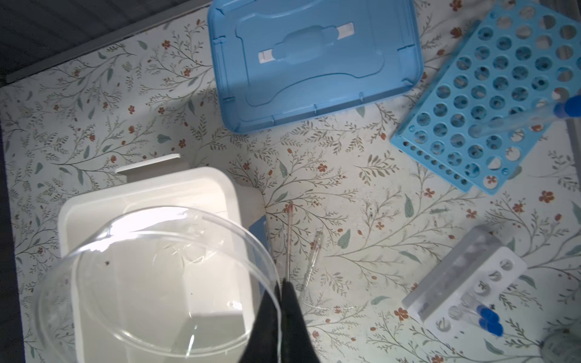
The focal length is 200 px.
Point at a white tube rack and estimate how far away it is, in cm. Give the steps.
Pixel: (468, 283)
Edges: (424, 326), (503, 245)
Size in pixels = sqrt((503 - 424)**2 + (326 - 245)**2) = 113 px
Real size ~ 13.8 cm
Distance from the camera = focal length * real size / size in pixels = 200 * 13.8 / 113 = 24.4 cm
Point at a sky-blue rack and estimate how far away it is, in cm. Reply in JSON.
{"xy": [490, 103], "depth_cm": 25.5}
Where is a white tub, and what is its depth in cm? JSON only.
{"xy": [150, 188], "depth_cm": 22.0}
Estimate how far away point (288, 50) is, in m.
0.36
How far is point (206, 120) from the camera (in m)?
0.40
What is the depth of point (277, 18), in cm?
36.3
